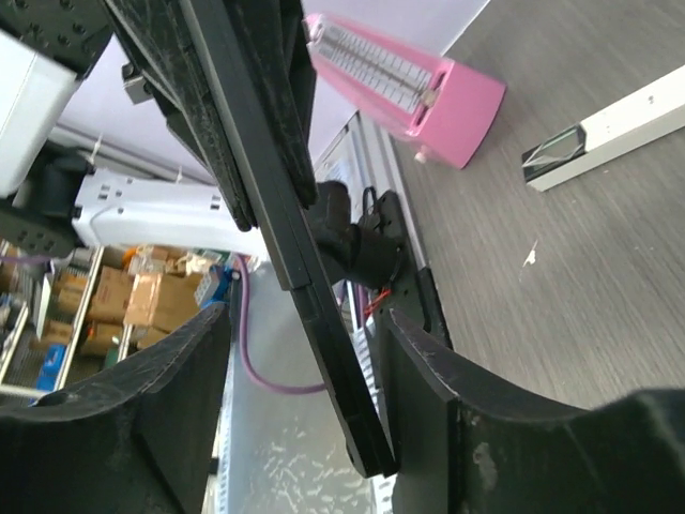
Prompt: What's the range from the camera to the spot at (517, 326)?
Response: around 37.9 centimetres

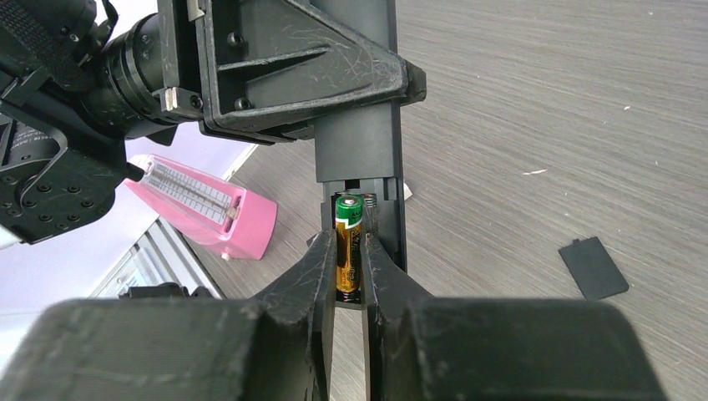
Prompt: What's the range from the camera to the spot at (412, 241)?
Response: around 44.4 centimetres

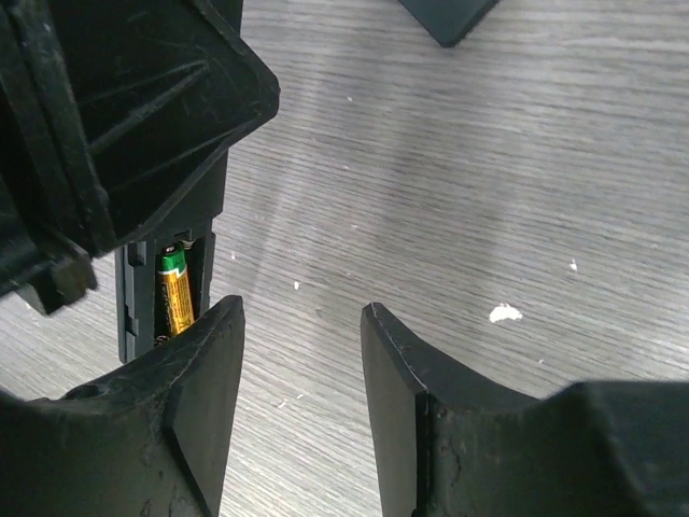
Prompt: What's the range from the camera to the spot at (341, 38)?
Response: around 17.8 centimetres

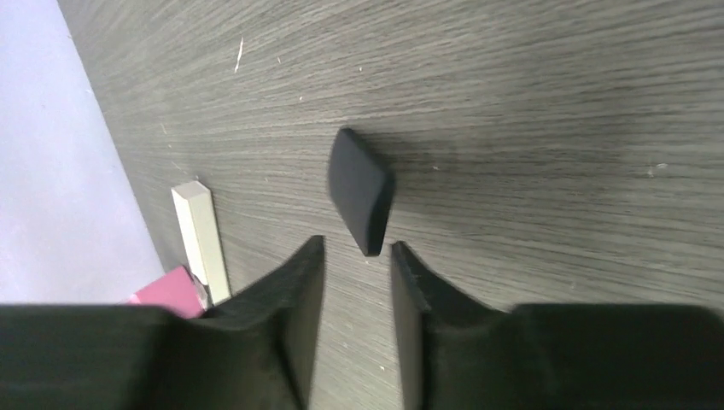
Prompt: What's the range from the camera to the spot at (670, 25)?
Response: around 8.9 centimetres

